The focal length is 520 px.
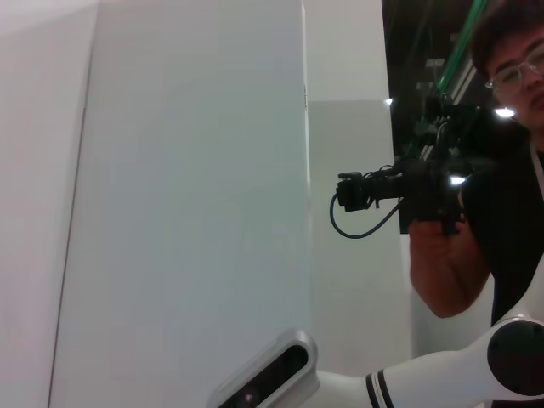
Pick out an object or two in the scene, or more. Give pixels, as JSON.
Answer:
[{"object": "person", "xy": [501, 169]}]

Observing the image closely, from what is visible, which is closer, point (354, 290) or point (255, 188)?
point (255, 188)

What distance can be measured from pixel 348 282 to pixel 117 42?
4.123 ft

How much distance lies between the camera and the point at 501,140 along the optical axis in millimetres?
1212

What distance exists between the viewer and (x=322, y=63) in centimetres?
226.2

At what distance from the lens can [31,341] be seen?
72.5 centimetres

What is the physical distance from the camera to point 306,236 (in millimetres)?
827

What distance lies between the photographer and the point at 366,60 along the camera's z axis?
225.1 cm

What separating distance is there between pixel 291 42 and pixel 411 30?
4865 millimetres

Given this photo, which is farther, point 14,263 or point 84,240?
point 84,240

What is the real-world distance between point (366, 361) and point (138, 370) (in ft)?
3.95

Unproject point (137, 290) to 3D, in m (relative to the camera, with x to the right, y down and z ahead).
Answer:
(-0.201, 0.130, 0.809)

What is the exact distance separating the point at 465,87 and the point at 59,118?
4.80m

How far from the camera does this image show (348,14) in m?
2.34

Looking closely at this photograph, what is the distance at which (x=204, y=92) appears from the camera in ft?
3.04

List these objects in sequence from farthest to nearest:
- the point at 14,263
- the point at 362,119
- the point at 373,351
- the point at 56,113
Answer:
1. the point at 362,119
2. the point at 373,351
3. the point at 56,113
4. the point at 14,263

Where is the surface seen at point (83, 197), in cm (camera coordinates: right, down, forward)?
(-30.3, -1.5, 86.4)

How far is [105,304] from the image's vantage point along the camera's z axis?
0.81 metres
